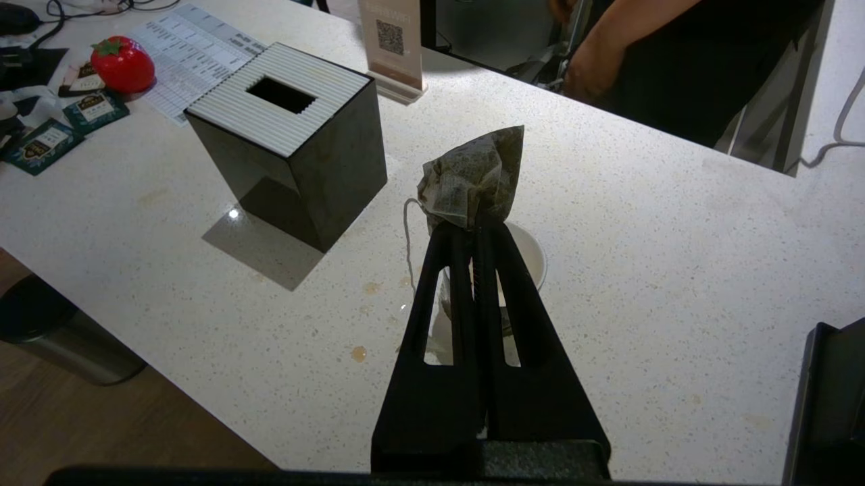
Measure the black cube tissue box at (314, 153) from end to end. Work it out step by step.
True size ≈ 19.5 cm
Endpoints: (247, 62), (359, 213)
Apparent size = √((359 - 247)² + (213 - 62)²) = 188 px
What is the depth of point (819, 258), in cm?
47.2
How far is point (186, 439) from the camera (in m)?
1.12
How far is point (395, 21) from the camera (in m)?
0.56
